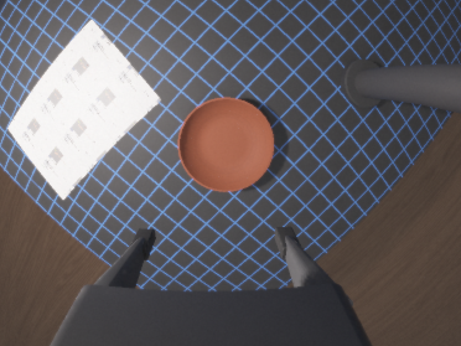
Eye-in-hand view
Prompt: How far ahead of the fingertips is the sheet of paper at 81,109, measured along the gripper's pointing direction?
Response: 31.9 cm

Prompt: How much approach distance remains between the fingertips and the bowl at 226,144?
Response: 31.0 cm

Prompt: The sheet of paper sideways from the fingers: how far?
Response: 25.2 cm left

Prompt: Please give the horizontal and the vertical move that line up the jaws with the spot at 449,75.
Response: 22.6 cm right and 11.7 cm up

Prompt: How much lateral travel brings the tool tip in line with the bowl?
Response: 1.5 cm right

